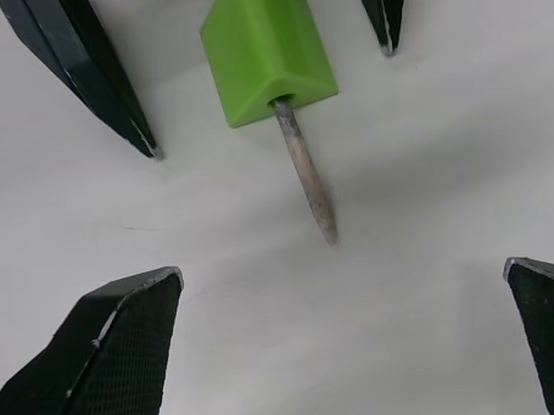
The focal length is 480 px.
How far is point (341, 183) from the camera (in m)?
0.128
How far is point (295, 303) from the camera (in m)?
0.129
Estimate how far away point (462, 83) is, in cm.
12.6
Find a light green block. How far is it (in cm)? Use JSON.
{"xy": [263, 45], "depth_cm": 11.1}
